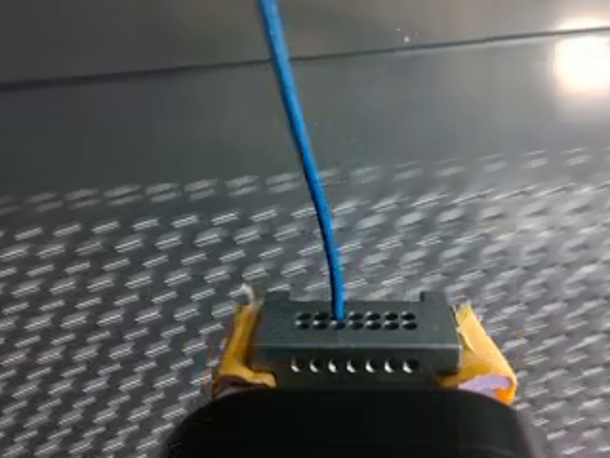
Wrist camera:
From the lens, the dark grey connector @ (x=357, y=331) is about 115 mm away.
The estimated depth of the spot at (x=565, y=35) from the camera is 247 mm.
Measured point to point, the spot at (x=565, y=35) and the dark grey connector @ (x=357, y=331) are 198 mm apart.
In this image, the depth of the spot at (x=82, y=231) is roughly 294 mm.
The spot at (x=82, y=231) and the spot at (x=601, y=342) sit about 271 mm from each other.
